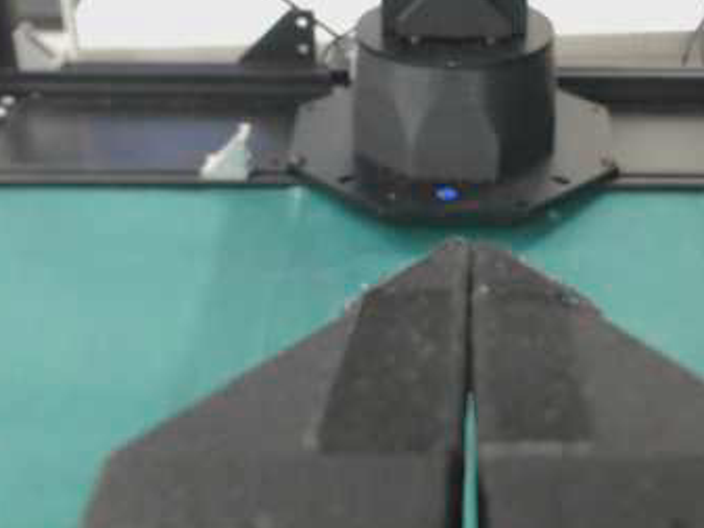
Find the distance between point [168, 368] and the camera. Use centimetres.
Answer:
66.5 centimetres
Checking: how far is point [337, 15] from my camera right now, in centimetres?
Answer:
109.5 centimetres
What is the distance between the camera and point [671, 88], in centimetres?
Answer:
92.3 centimetres
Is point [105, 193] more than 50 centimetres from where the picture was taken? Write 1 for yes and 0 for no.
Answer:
1
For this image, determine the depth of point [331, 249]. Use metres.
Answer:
0.757 metres
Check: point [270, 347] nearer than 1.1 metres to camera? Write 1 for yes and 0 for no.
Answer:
1
